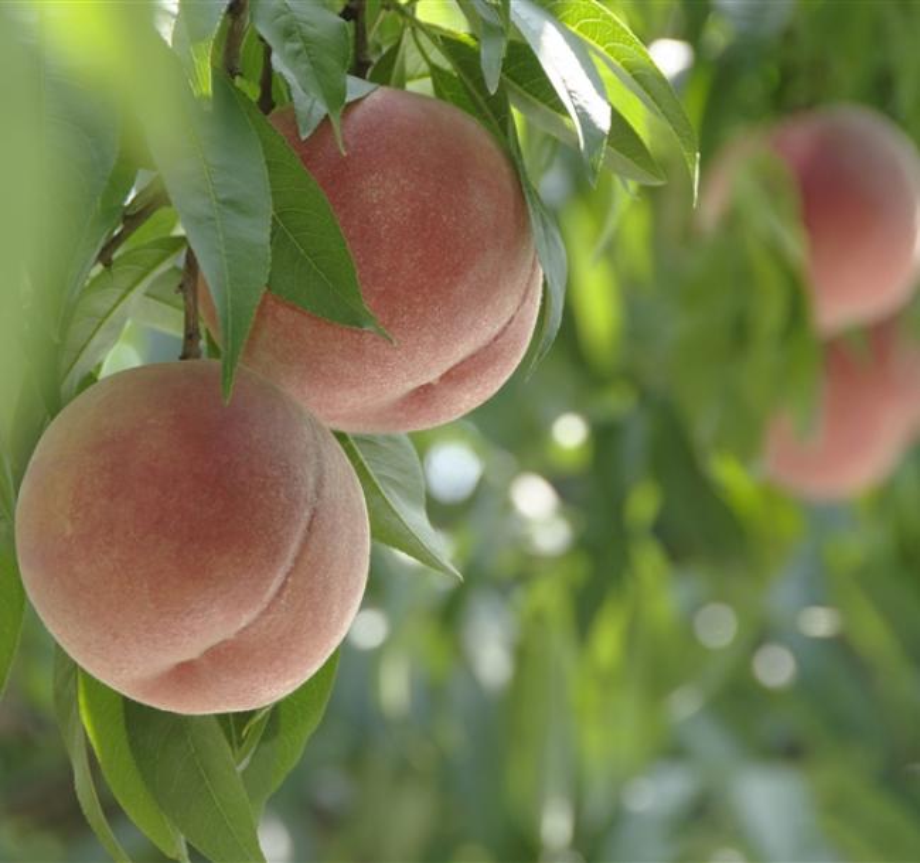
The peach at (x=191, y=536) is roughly 8 centimeters across.
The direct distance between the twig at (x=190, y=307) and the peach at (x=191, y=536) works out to 7 centimeters.
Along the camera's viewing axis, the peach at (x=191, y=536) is 69 centimeters out.
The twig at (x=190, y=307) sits 74 centimeters from the camera.
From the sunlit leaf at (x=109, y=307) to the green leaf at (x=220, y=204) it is 9 centimeters.
